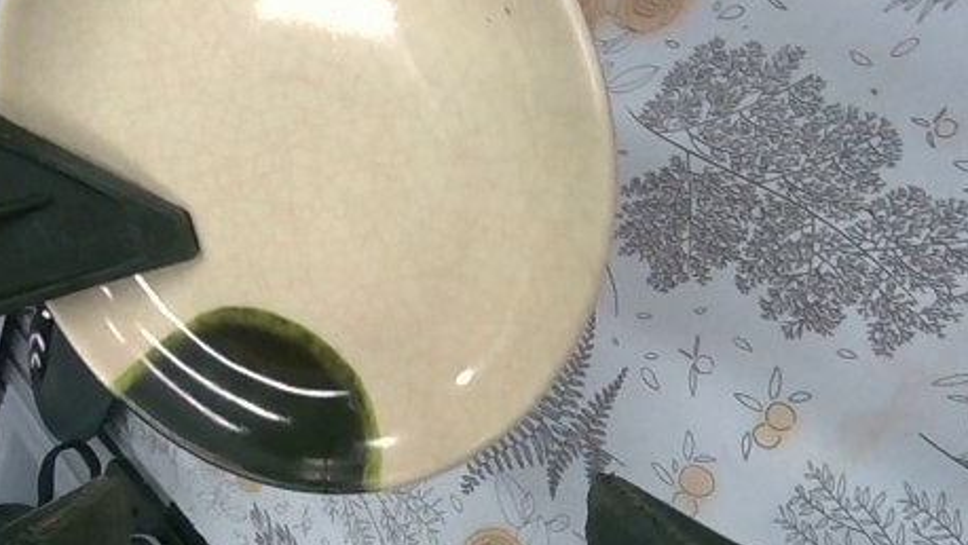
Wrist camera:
Do you know how far the fingertips are from the cream plate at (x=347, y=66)? Answer in a sentence.
The gap is 9.3 cm.

